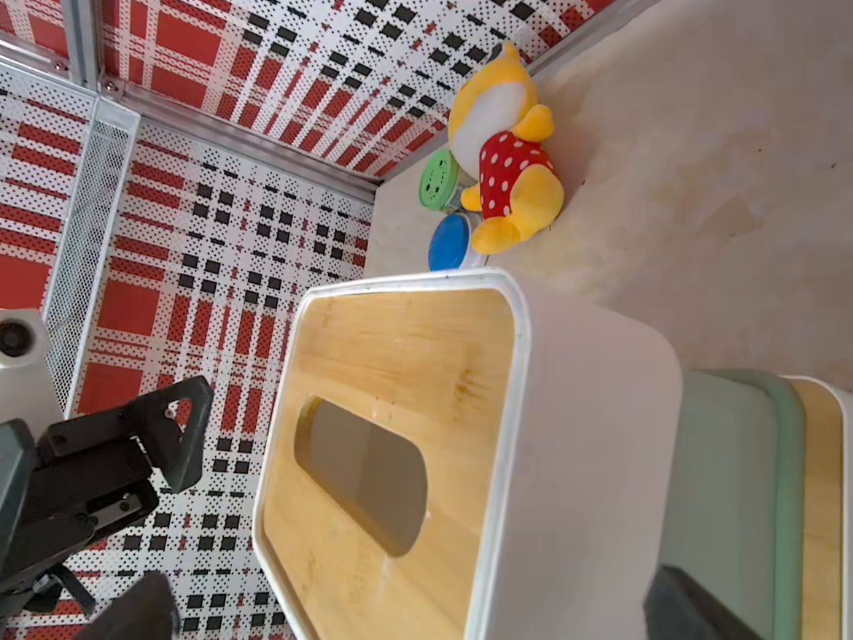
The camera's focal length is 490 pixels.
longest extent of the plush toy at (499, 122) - 16.4 cm
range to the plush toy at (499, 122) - 46.9 cm
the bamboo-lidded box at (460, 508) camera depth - 11.8 cm
